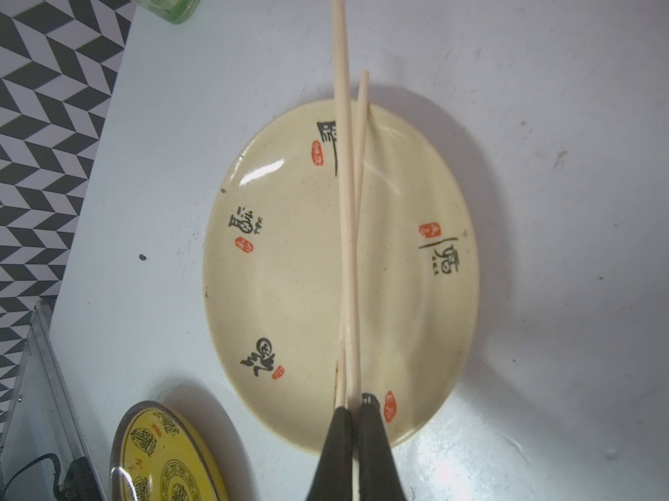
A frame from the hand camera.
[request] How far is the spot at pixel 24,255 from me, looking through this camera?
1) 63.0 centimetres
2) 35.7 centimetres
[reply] 2) 35.7 centimetres
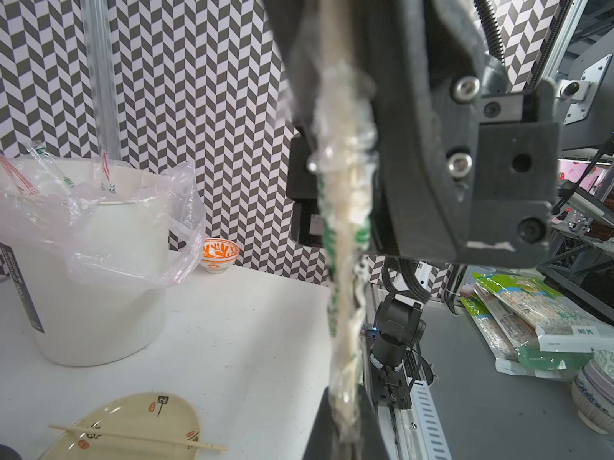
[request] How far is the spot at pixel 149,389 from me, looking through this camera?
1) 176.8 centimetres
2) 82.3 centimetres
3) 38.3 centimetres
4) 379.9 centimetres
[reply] 3) 38.3 centimetres
